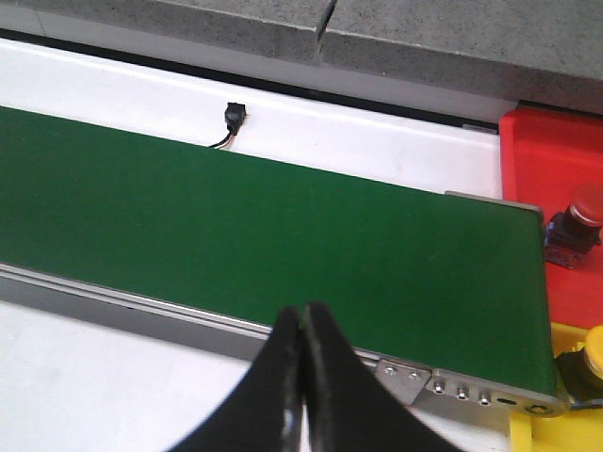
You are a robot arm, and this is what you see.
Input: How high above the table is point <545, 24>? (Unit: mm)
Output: 91 mm.
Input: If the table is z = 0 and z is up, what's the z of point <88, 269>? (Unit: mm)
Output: 67 mm.
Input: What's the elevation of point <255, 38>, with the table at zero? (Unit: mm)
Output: 66 mm.
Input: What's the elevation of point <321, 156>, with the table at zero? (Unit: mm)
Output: 0 mm.
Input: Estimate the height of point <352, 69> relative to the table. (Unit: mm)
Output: 51 mm.
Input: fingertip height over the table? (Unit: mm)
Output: 239 mm.
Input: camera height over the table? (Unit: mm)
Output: 352 mm.
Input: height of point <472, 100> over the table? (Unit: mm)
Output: 35 mm.
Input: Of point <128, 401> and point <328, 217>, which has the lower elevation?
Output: Point <128, 401>.
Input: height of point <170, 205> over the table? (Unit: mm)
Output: 67 mm.
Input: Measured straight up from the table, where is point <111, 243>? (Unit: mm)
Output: 66 mm.
